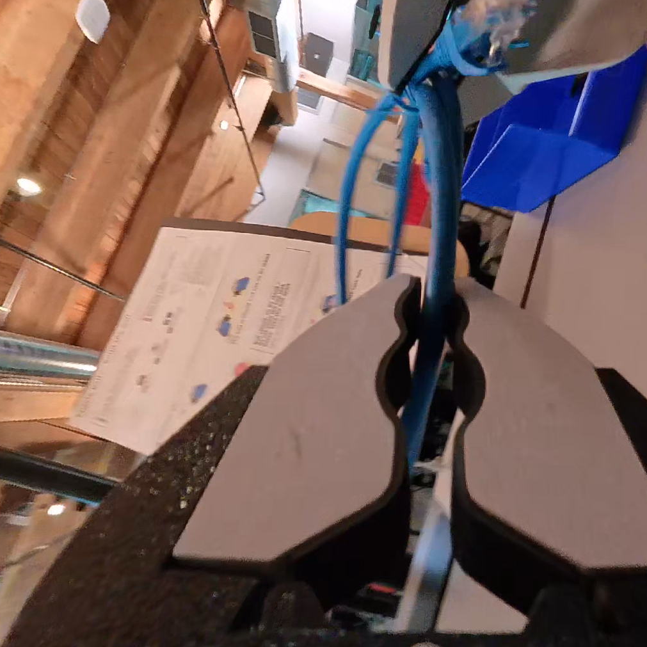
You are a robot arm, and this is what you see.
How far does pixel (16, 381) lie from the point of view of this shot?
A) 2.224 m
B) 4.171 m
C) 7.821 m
B
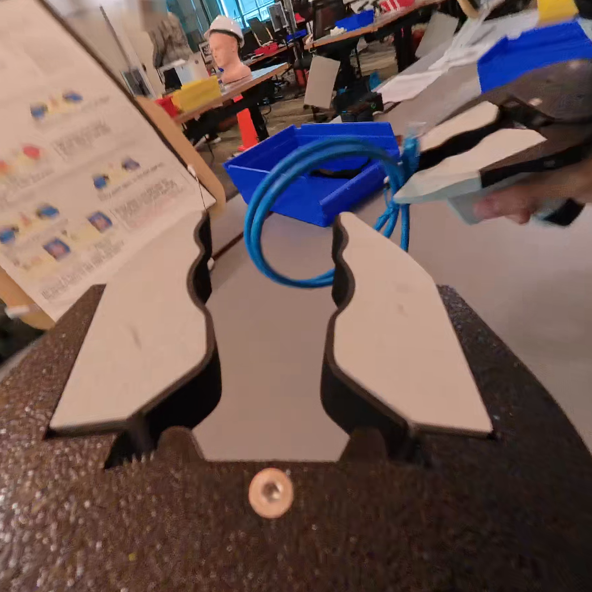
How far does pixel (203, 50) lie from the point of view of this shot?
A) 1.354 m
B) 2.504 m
B
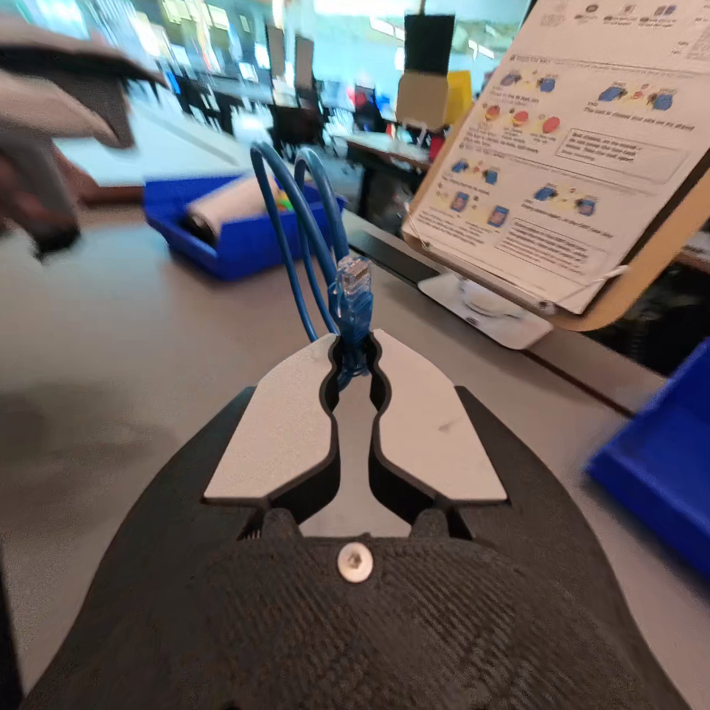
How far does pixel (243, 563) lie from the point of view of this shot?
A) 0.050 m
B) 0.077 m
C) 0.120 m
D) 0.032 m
A
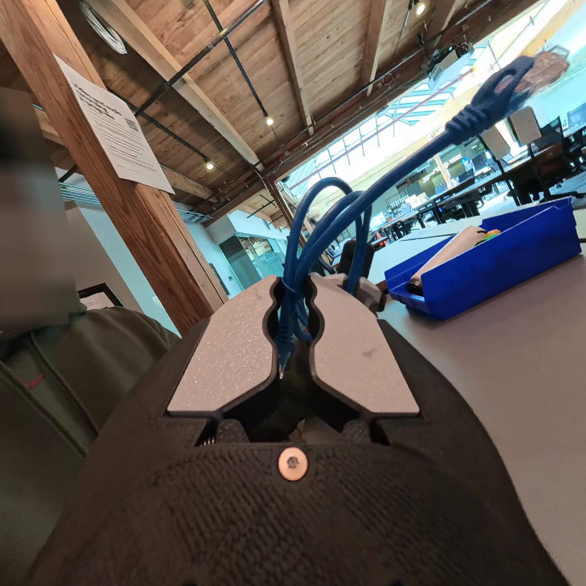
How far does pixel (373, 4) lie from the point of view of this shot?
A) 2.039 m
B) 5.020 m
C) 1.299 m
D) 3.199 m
D
